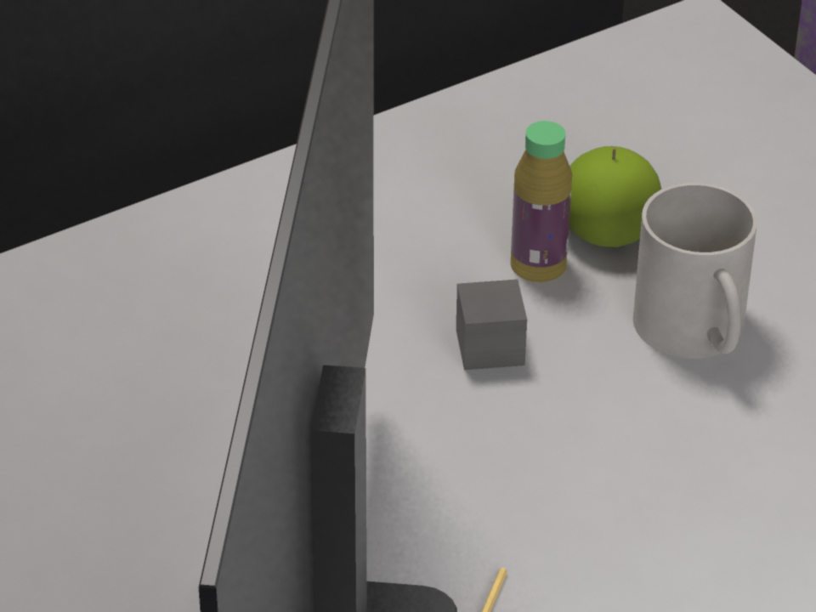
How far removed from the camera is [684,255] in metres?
1.794

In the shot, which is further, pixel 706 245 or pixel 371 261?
pixel 706 245

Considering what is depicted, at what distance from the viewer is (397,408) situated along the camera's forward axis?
181.5 cm

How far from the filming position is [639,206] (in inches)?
75.21

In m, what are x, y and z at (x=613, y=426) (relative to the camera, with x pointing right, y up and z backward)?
(0.150, -0.088, -1.802)

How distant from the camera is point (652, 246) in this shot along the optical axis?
5.945 ft

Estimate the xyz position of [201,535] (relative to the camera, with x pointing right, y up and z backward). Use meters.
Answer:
(-0.143, -0.159, -1.717)

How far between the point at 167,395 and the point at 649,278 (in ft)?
1.204

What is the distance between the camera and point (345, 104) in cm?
147.2

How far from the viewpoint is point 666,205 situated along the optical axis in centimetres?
185.8

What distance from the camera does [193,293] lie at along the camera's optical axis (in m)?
1.910

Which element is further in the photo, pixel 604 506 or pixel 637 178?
pixel 637 178

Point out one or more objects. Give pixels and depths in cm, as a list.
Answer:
- mug (694,284): 181.0 cm

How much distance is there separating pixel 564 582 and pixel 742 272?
0.944ft

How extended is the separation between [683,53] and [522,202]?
13.63 inches

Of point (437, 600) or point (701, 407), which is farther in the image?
point (701, 407)

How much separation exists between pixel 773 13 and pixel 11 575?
2.248 meters

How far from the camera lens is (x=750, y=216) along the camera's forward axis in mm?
1831
